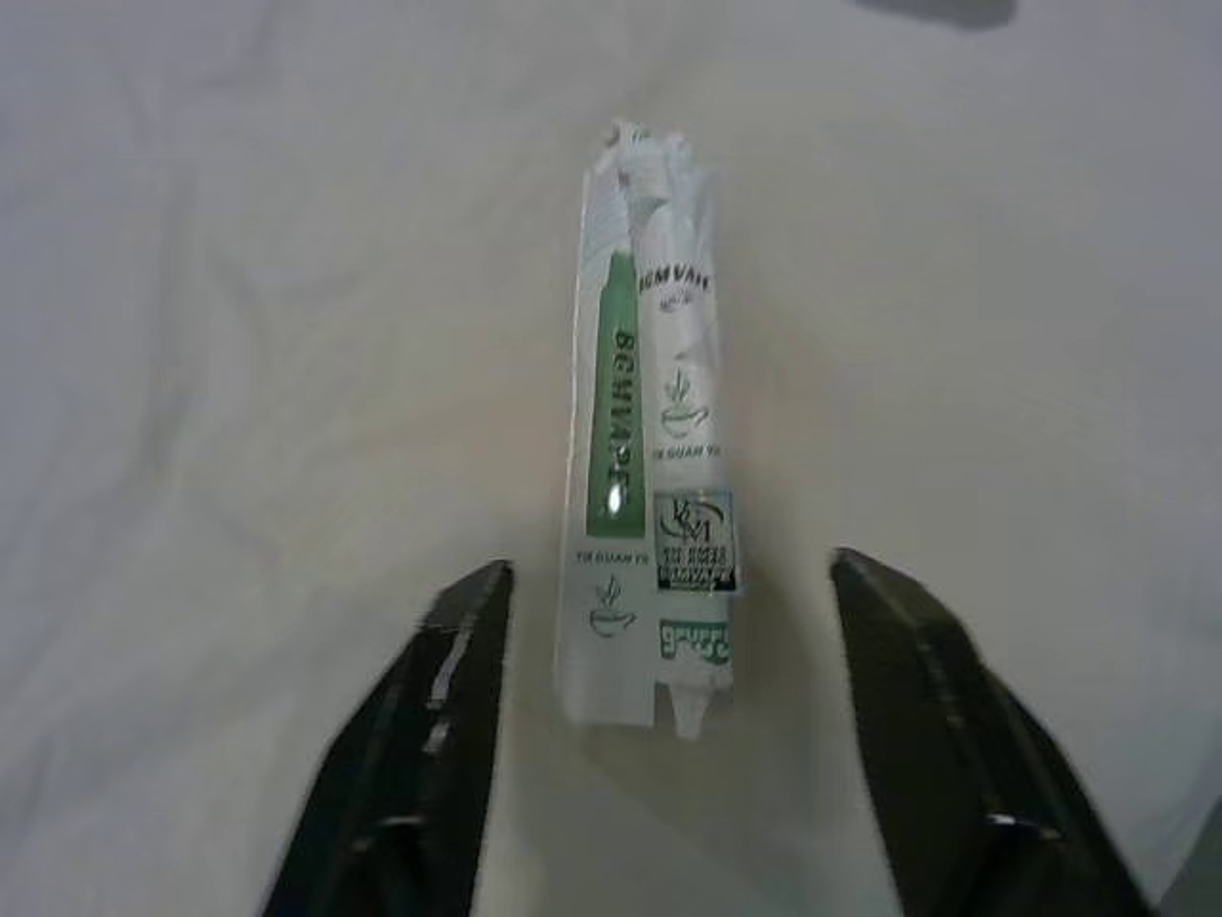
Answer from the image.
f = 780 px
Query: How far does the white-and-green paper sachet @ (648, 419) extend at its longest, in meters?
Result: approximately 0.131 m
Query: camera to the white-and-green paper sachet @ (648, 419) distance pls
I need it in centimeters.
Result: approximately 16.9 cm
